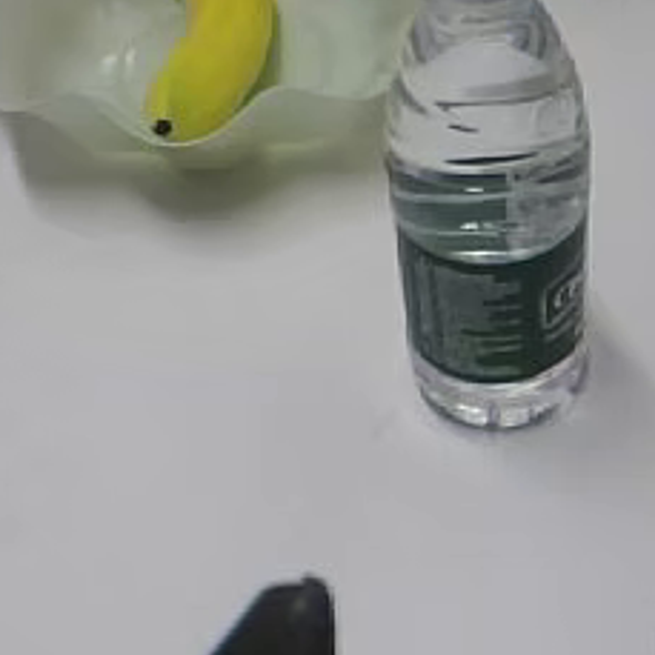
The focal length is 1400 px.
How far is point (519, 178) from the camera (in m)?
0.378
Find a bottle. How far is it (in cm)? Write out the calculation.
Location: (490, 115)
Endpoints: (387, 157), (587, 157)
Size in pixels = 587 − 387 = 200 px
Real size ≈ 5.5 cm
Depth = focal length × real size / size in pixels = 1400 × 5.5 / 200 = 38.5 cm
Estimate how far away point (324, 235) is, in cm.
52.0
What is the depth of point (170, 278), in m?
0.508
